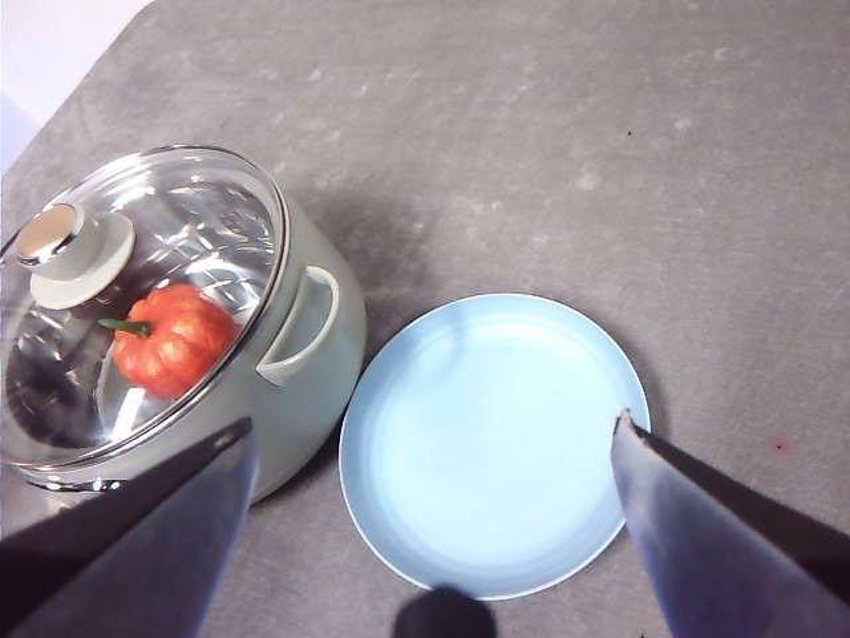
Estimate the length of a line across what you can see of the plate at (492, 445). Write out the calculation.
True span ≈ 19.1 cm
Edges: (453, 583), (531, 296)
Apparent span = √((531 − 453)² + (583 − 296)²) = 297 px
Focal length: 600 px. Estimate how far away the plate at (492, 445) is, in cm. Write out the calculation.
Depth = focal length × true span ÷ apparent span = 600 × 19.1 ÷ 297 = 38.6 cm
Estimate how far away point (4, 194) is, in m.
0.783
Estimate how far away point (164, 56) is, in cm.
84.2
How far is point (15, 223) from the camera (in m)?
0.738
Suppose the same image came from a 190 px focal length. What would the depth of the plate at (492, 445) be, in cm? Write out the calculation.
Depth = focal length × true span ÷ apparent span = 190 × 19.1 ÷ 297 = 12.2 cm
